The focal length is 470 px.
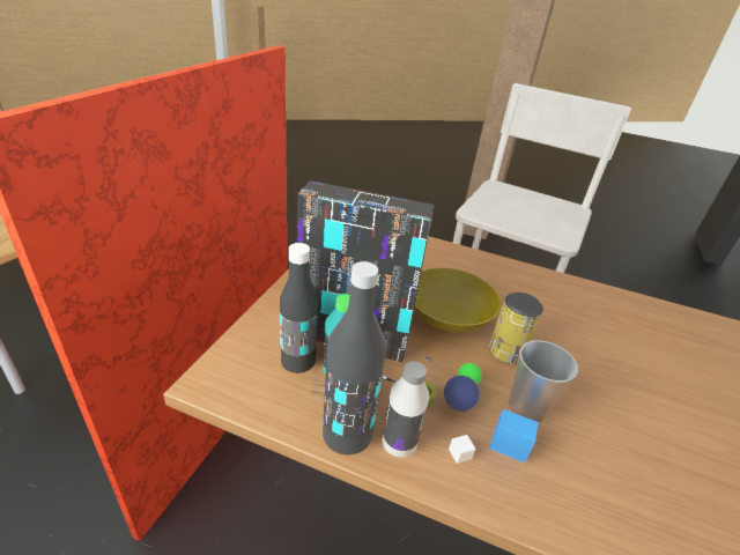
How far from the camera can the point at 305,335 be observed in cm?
74.5

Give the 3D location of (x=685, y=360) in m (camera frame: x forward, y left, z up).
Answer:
(0.911, -0.617, -0.162)

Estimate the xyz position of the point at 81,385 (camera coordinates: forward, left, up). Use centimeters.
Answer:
(81.2, 50.4, -18.9)

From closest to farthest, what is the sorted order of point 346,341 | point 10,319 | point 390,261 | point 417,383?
point 346,341
point 417,383
point 390,261
point 10,319

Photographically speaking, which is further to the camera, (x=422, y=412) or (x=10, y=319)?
(x=10, y=319)

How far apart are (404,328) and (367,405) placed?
200mm

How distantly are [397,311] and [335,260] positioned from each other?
133mm

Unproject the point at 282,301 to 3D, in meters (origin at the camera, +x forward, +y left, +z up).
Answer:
(0.717, 0.135, -0.037)

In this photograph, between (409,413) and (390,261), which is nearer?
(409,413)

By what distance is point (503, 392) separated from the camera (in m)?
0.798

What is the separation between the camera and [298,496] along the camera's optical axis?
49.32 inches

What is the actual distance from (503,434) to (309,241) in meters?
0.411

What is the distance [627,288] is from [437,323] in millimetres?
1775

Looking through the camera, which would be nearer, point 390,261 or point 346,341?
point 346,341

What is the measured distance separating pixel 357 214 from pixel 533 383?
1.192 ft

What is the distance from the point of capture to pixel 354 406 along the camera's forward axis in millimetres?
610

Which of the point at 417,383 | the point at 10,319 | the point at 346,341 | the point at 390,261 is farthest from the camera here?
the point at 10,319

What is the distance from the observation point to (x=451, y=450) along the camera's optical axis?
2.260ft

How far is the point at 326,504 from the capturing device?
48.89 inches

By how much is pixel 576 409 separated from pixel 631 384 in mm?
144

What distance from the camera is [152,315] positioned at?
3.060 ft

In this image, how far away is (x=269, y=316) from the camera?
0.901 meters

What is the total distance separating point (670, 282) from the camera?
7.611ft
